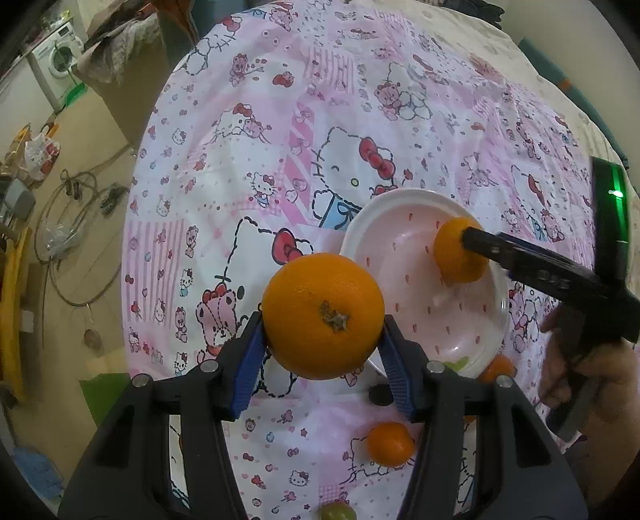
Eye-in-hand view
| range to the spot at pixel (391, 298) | 21.9cm |
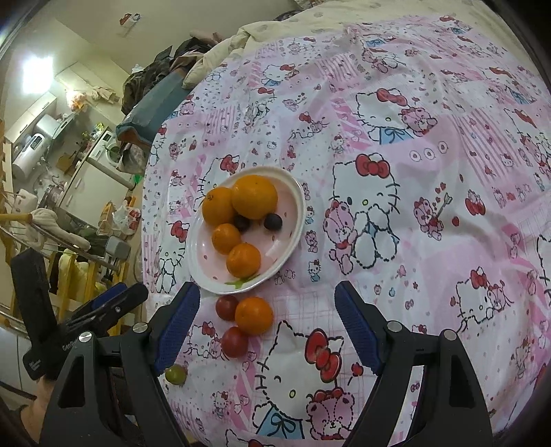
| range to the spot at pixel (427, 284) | 15.0cm |
